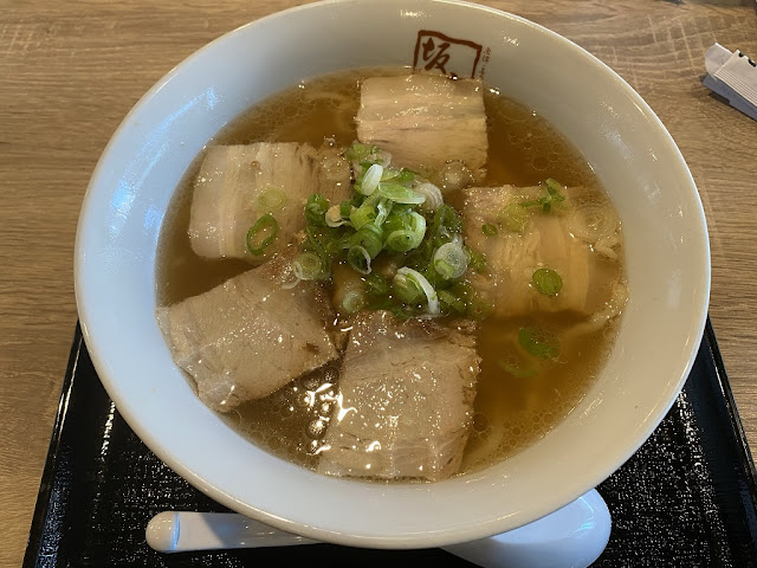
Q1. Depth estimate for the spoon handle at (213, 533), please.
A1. ~26.8 cm

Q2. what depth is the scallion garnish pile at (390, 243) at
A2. ~27.8 cm

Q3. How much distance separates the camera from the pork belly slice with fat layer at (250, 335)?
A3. ~28.0 cm

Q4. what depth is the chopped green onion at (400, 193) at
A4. ~28.0 cm

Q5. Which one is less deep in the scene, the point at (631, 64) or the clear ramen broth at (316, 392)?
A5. The clear ramen broth at (316, 392)

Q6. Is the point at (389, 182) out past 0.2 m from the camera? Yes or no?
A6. Yes

